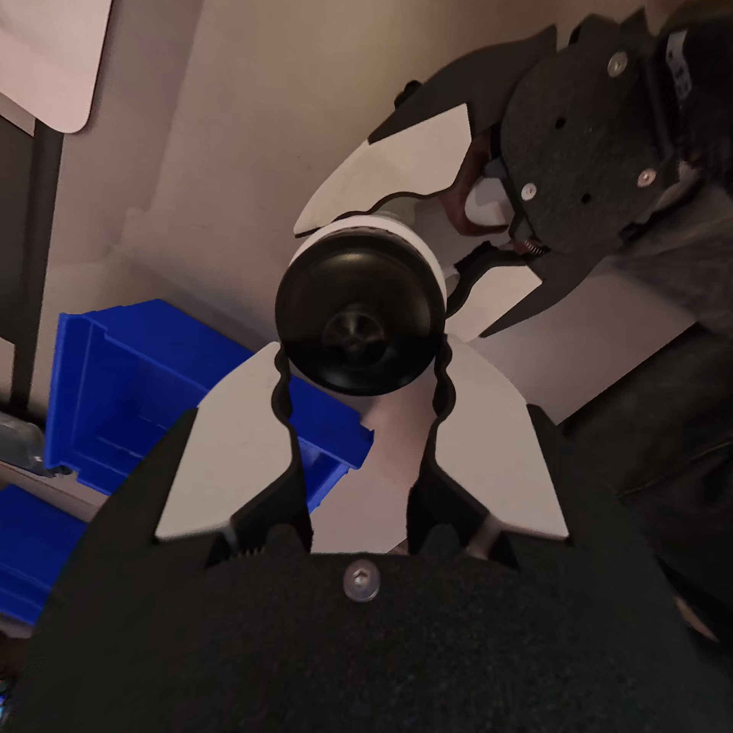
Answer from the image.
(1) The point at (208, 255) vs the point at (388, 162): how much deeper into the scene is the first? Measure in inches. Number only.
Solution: 7.1
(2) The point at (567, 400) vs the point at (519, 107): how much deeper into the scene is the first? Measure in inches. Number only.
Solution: 9.3
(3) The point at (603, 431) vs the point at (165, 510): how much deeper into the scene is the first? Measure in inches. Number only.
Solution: 12.1
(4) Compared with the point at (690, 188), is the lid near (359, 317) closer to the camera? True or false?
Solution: True
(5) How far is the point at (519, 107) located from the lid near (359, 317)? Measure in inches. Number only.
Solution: 3.9
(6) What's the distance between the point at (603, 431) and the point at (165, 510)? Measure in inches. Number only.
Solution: 17.8
